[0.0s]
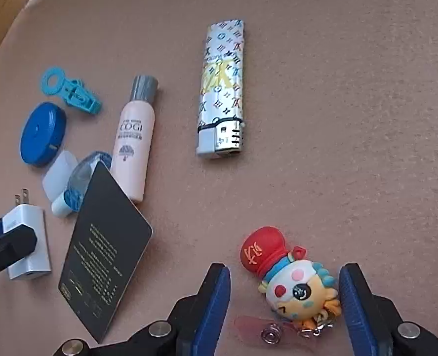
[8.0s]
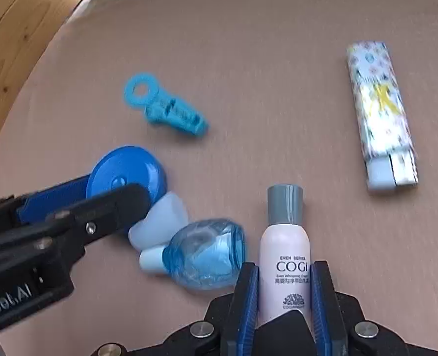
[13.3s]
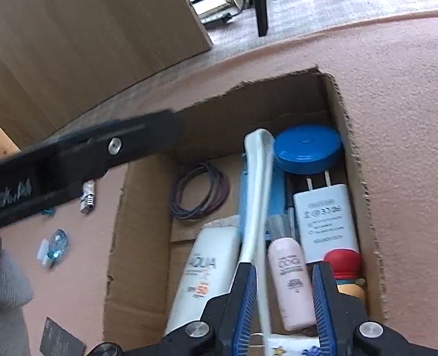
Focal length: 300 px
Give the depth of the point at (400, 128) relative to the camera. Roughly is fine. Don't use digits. Twenty-one centimetres.
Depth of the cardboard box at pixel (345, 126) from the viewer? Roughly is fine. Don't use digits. Seventeen centimetres.
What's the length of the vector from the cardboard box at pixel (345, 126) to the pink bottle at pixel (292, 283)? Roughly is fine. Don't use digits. Ten centimetres.
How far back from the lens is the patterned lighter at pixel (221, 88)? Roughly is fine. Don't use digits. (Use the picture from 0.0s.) Fifteen centimetres.
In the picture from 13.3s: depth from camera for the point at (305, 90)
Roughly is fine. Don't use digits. Twenty-one centimetres.
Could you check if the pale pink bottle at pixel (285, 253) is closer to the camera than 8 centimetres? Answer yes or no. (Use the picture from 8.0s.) No.
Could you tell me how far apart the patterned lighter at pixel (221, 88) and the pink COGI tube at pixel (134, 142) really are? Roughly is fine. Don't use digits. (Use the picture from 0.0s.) Five centimetres.
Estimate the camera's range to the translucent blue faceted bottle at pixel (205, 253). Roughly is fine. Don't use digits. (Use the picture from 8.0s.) Twelve centimetres.
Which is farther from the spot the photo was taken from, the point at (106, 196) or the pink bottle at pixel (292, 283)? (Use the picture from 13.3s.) The point at (106, 196).
